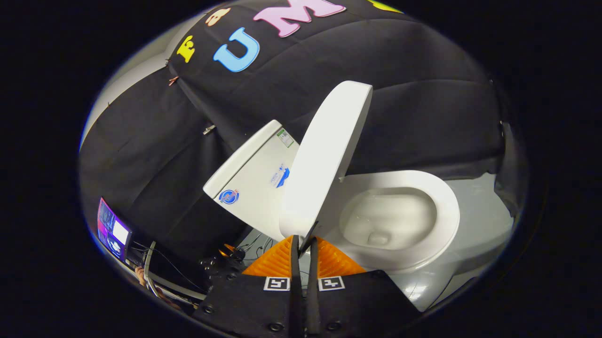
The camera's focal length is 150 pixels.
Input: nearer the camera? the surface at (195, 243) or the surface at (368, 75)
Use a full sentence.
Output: Of the surface at (195, 243) and the surface at (368, 75), nearest the camera position is the surface at (368, 75).
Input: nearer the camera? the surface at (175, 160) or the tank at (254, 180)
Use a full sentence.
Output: Of the surface at (175, 160) and the tank at (254, 180), nearest the camera position is the tank at (254, 180).
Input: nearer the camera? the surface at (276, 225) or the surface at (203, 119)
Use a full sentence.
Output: Of the surface at (276, 225) and the surface at (203, 119), nearest the camera position is the surface at (276, 225).
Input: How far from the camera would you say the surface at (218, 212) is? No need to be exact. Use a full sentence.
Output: The surface at (218, 212) lies at roughly 41 inches from the camera.
